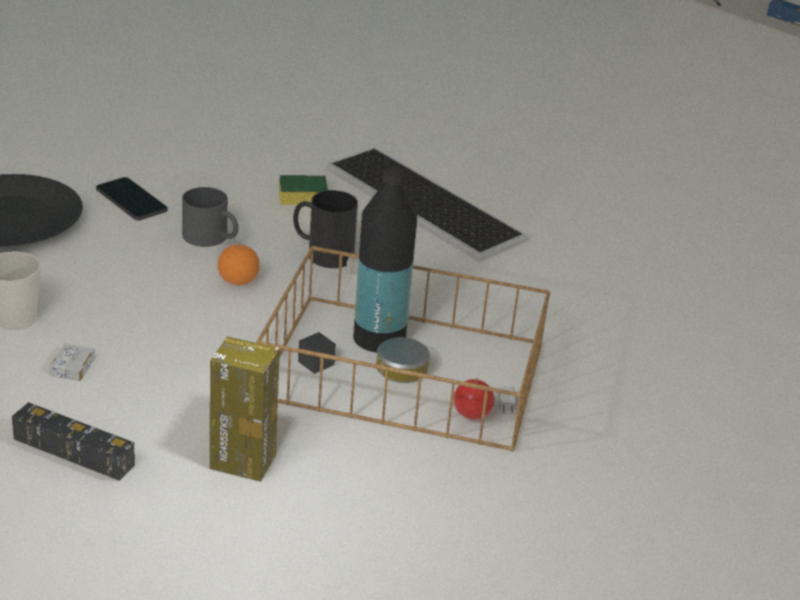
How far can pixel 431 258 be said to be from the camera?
8.352ft

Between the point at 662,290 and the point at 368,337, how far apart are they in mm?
580

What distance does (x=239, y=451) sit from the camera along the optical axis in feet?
6.481

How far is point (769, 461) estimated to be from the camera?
2124mm

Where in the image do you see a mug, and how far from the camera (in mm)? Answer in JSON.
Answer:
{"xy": [330, 226], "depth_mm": 2444}

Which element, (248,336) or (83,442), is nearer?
(83,442)

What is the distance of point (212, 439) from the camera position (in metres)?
1.978

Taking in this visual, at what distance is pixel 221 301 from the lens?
2375 millimetres

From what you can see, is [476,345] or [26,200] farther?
[26,200]

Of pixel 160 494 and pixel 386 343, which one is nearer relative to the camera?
pixel 160 494

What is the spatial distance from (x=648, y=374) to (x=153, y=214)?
3.130 ft

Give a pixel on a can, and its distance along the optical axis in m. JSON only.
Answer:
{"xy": [403, 358], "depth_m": 2.216}

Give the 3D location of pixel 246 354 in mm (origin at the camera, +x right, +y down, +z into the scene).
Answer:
(-210, 75, 1922)

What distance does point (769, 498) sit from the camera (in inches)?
80.74

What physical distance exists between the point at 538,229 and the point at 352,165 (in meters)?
0.401

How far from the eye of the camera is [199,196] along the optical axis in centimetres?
254.8

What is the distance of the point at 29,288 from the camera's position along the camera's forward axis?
2.221m

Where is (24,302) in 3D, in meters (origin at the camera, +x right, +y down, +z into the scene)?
(-0.597, 0.004, 2.231)

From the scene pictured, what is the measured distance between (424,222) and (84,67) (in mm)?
969
